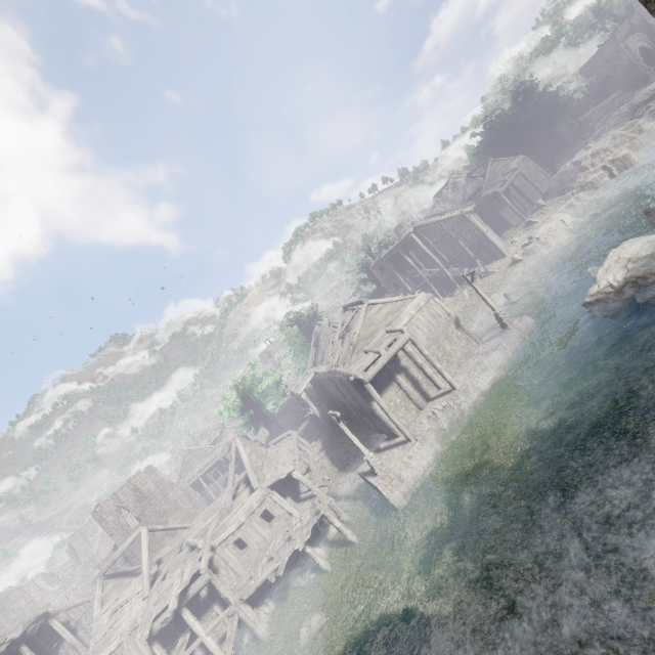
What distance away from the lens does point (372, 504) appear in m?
20.8

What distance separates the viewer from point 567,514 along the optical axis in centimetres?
1095

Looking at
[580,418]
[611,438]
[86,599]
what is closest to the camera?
[611,438]

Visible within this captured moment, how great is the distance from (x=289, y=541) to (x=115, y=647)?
12420 millimetres

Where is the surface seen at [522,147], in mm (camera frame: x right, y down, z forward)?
(27849, -25657, 46781)

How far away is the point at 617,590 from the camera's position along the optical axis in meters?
8.34

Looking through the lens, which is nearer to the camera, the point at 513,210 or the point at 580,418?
the point at 580,418

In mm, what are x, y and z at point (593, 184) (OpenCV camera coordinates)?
(28079, -15094, 34625)

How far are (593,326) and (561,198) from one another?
86.7ft

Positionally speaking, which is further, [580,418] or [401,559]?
[401,559]

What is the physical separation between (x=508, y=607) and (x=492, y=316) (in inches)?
894

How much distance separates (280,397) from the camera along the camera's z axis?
140ft

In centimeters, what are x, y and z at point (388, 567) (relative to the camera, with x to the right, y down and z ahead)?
(291, 1148, 1567)

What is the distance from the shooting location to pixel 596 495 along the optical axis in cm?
1070

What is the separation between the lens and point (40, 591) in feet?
156

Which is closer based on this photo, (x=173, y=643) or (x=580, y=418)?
(x=580, y=418)

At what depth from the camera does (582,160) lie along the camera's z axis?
115 ft

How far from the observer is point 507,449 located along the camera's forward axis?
15750 millimetres

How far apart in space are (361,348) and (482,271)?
19776mm

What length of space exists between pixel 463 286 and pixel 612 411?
26496 mm

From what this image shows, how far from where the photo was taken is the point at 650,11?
174 centimetres

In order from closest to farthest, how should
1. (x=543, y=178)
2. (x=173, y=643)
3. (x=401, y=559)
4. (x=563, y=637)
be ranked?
(x=563, y=637)
(x=401, y=559)
(x=173, y=643)
(x=543, y=178)

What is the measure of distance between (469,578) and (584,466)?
5869 mm
